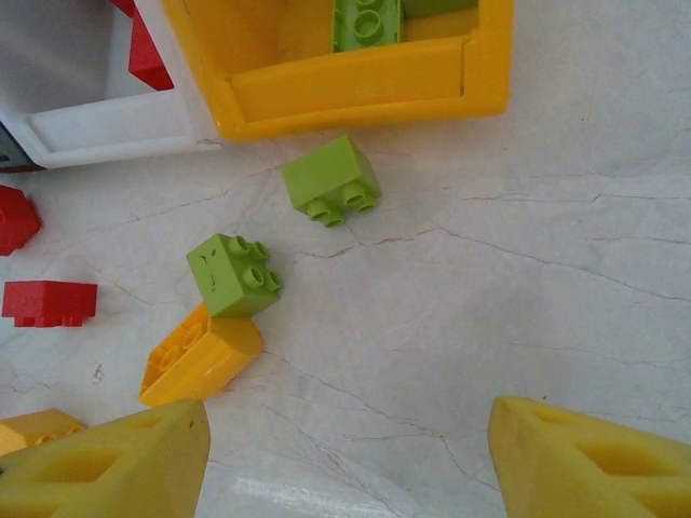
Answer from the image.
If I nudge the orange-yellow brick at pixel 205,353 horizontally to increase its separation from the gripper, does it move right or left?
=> Left.
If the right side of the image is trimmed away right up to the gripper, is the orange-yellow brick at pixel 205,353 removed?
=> No.
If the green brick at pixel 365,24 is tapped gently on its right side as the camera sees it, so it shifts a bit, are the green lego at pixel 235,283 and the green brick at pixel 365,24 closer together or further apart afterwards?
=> Closer together.
